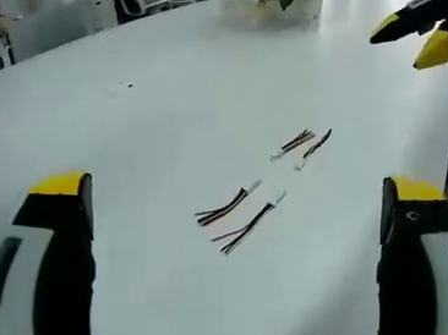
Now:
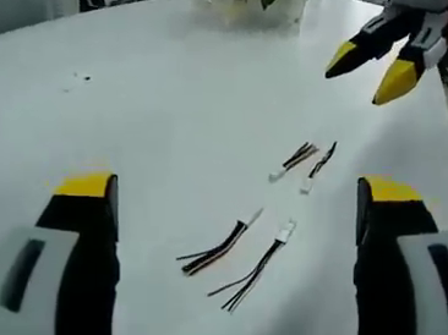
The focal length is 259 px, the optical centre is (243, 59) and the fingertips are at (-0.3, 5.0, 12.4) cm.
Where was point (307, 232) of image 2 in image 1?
[296, 199]
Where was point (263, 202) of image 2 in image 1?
[262, 176]
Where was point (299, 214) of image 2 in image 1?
[290, 185]
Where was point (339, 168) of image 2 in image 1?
[332, 151]
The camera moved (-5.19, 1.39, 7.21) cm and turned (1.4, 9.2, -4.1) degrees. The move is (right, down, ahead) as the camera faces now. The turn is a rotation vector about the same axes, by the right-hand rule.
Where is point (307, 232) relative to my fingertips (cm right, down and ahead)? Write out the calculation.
Same point in image 1: (296, 199)
Lens distortion: too large to triangulate
Depth by eye ≈ 18.6 cm
Right of the camera ≈ 5.7 cm
Down from the camera ≈ 15.3 cm
From the fingertips = (right, down, depth) - fingertips = (5.7, 15.3, 18.6) - (-0.3, 5.0, 12.4) = (6.0, 10.3, 6.2) cm
Between the fingers? no
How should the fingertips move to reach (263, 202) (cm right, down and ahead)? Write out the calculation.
Same point in image 1: (262, 176)
Lens distortion: large, but it mostly cancels out here
Without the rotation = (262, 176) rotated by (-1.4, -9.2, 4.1) degrees = (212, 184)
Shift in x = 212 - 263 = -51 px
Pixels from centre = 212 - 243 = -31 px
Depth = (focal length · move right - pixels from centre · move ahead) / shift = (259 · (-5.19) - (-31) · 7.21) / (-51) = (-1344.21 - (-223.51)) / (-51) = -1120.7 / (-51) = 22.0 cm
Right of the camera ≈ 1.9 cm
Down from the camera ≈ 13.7 cm
From the fingertips = (right, down, depth) - fingertips = (1.9, 13.7, 22.0) - (-0.3, 5.0, 12.4) = (2.2, 8.7, 9.6) cm
Between the fingers? no
